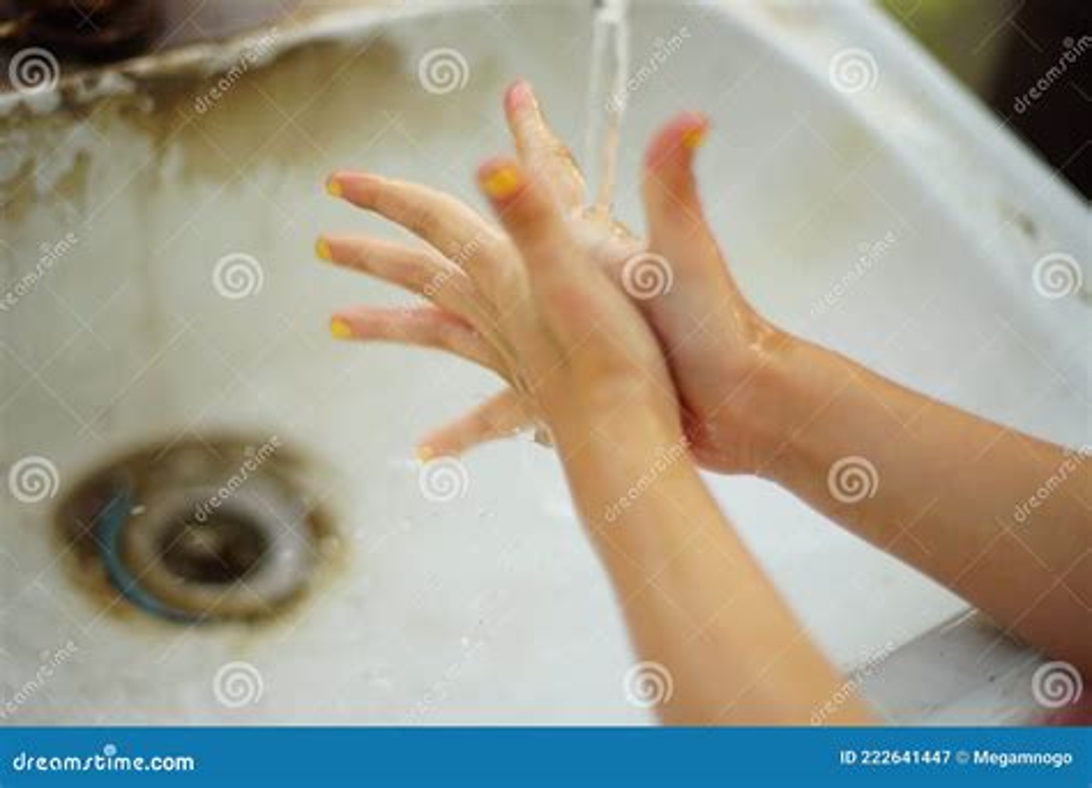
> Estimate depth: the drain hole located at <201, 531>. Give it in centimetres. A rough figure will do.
67 cm
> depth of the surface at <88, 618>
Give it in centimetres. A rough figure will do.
65 cm
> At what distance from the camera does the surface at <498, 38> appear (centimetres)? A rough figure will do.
67 cm
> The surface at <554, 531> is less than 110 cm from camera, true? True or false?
true
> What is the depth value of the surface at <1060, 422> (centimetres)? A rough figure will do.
64 cm
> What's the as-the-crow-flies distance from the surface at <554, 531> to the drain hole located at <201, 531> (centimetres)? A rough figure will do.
11 cm
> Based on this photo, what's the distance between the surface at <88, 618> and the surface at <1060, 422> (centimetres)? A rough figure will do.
30 cm
